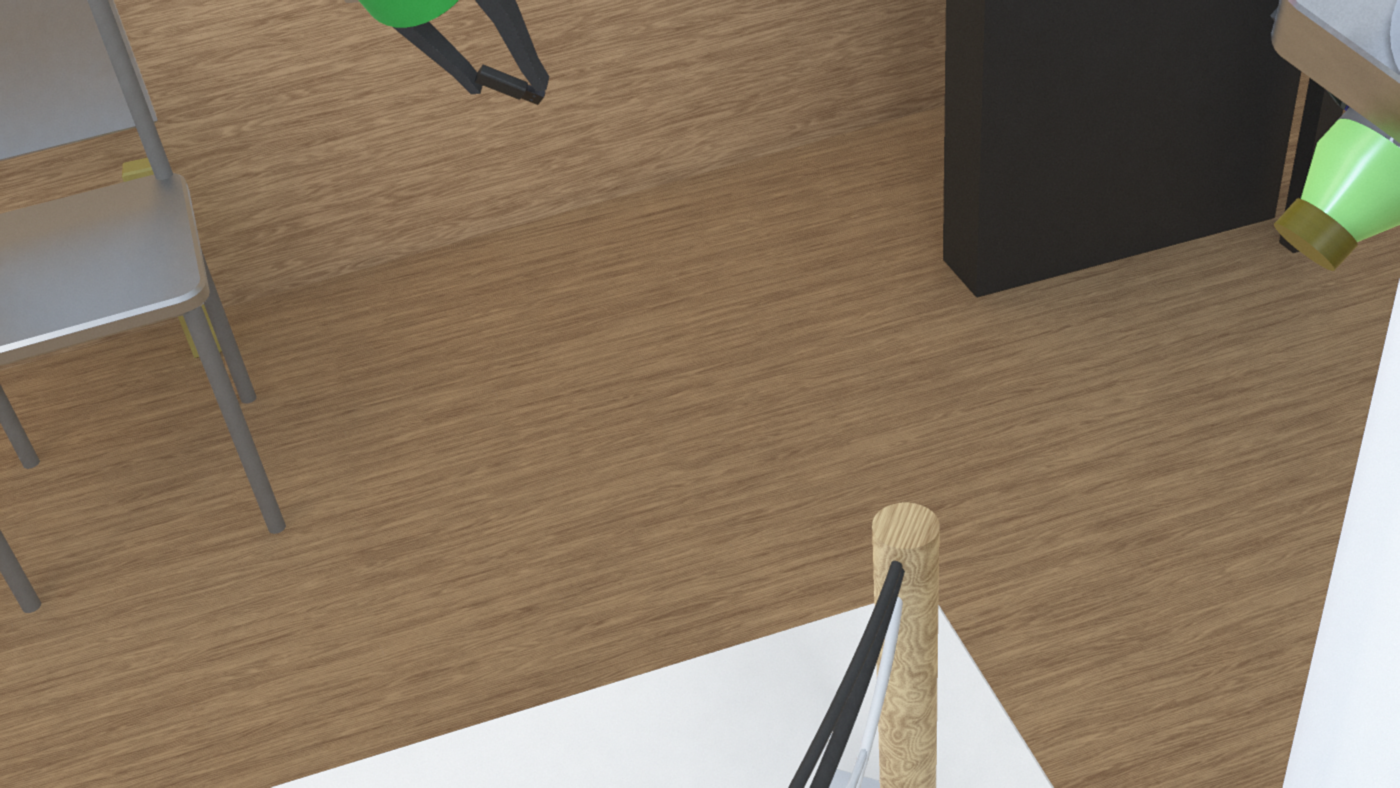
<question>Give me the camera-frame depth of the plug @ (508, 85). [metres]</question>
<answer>0.85 m</answer>
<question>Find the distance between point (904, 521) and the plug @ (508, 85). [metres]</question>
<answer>0.40 m</answer>
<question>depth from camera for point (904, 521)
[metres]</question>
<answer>0.60 m</answer>
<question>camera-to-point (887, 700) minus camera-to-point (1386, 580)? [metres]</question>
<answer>0.39 m</answer>
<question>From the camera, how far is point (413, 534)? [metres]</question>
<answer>2.18 m</answer>
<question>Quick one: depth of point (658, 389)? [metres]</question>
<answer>2.42 m</answer>
